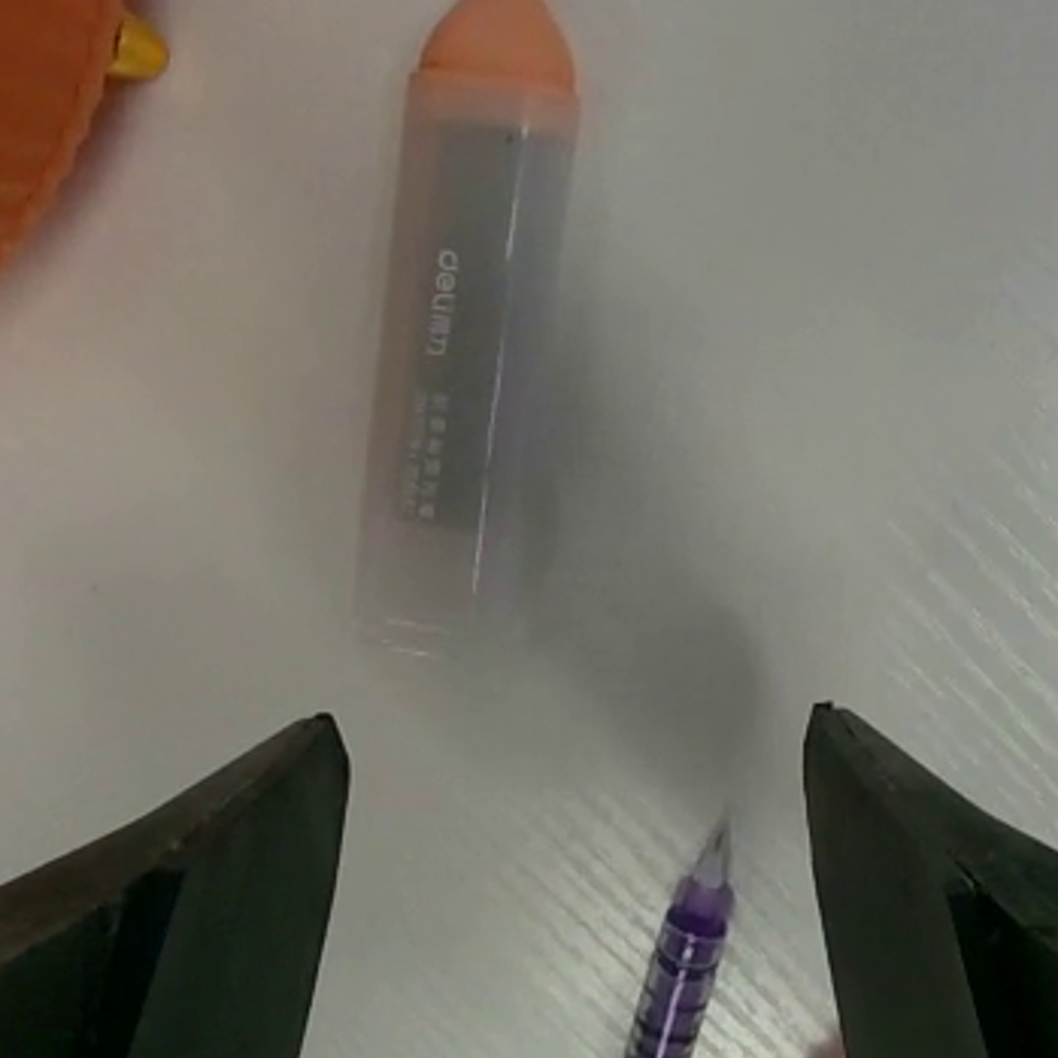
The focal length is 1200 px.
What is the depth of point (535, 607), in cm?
17.5
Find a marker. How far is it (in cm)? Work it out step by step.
Position in the image: (492, 92)
Edge pixels: (392, 260), (552, 278)
Span in pixels = sqrt((552 - 392)^2 + (278 - 260)^2) = 161 px
Actual span ≈ 2.3 cm
Depth = focal length * actual span / span in pixels = 1200 * 2.3 / 161 = 17.1 cm
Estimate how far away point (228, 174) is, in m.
0.174
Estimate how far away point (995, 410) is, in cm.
15.8
